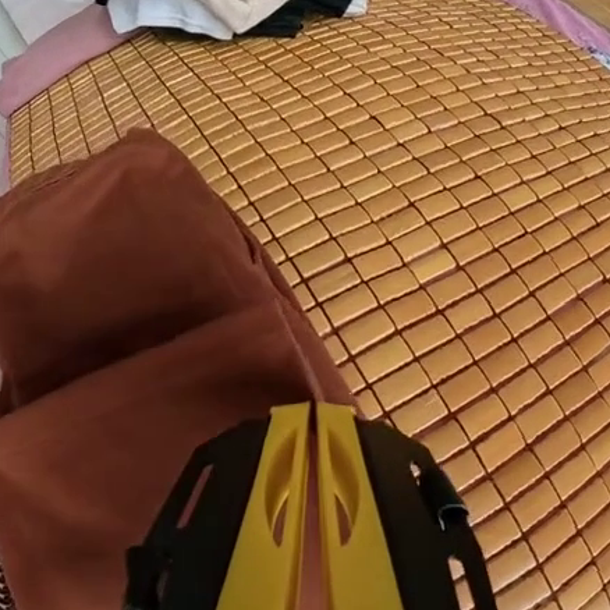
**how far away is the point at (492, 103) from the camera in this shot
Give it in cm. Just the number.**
39.4

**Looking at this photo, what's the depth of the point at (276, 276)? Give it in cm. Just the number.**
29.3

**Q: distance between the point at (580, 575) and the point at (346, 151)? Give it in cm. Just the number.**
39.9

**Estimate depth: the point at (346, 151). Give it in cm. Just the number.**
37.0

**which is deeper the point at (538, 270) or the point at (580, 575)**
point at (538, 270)

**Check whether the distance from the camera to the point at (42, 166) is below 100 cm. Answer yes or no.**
yes

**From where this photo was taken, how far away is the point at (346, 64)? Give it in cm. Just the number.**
43.9

